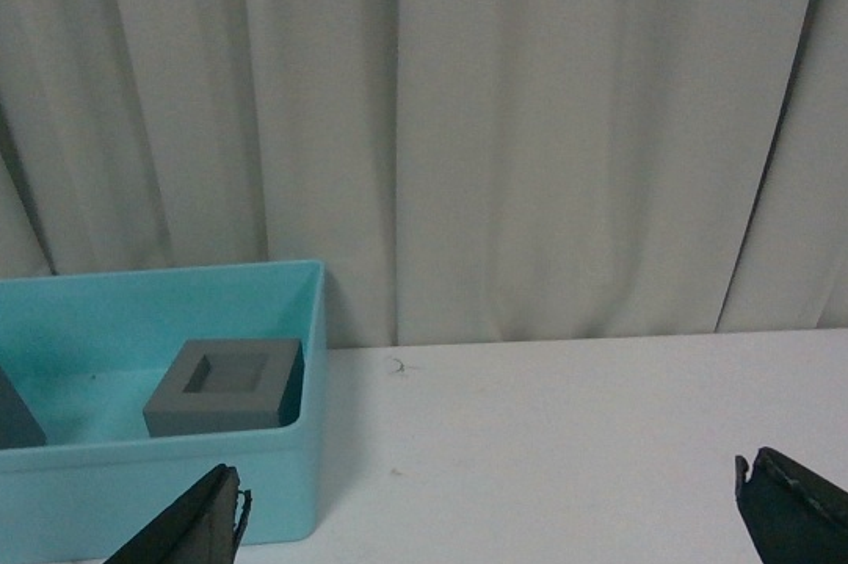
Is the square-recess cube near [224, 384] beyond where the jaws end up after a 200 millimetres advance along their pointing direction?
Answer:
Yes
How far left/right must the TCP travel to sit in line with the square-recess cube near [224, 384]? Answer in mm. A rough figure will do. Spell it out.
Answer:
Left by one hundred forty-nine millimetres
